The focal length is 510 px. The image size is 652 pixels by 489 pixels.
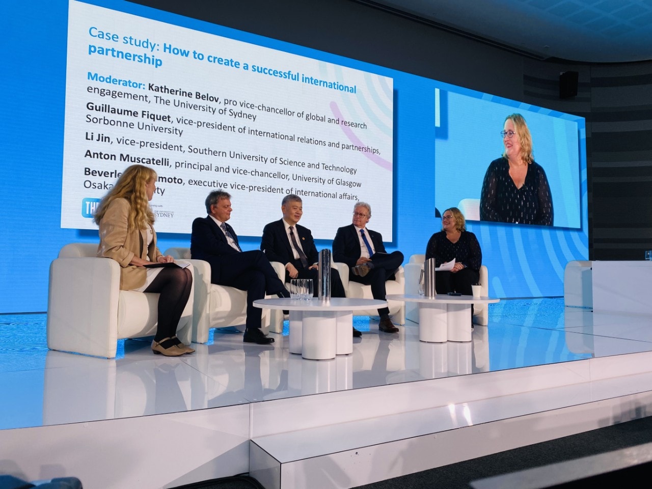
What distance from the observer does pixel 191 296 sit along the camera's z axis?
2.91 m

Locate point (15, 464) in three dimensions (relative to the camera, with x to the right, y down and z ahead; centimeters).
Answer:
(-84, 60, 139)

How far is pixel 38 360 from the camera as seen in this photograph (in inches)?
97.6

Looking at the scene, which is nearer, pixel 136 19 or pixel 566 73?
pixel 136 19

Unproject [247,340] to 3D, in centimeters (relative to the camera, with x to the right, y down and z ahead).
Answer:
(-47, 57, 308)

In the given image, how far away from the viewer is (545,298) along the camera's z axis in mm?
7535

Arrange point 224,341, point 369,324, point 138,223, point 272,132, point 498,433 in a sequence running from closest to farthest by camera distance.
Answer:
point 498,433, point 138,223, point 224,341, point 369,324, point 272,132

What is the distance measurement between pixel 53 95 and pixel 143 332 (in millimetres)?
2748

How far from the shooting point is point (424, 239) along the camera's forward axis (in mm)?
6418

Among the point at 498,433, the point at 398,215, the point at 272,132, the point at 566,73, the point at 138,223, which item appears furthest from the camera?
the point at 566,73

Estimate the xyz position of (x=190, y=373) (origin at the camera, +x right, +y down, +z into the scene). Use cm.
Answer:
(-58, 55, 219)

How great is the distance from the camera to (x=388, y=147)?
237 inches

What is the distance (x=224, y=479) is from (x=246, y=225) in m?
3.56

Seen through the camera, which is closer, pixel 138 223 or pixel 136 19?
pixel 138 223

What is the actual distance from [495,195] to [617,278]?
223 cm

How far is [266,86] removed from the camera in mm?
5199

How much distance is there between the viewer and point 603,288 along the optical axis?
5.38 metres

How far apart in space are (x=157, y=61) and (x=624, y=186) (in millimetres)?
7273

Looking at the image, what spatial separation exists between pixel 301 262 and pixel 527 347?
65.2 inches

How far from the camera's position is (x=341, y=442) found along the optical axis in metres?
1.68

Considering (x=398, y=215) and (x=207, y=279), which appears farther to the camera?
(x=398, y=215)

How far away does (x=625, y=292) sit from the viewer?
5.16 metres

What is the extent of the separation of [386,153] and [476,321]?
8.32 feet
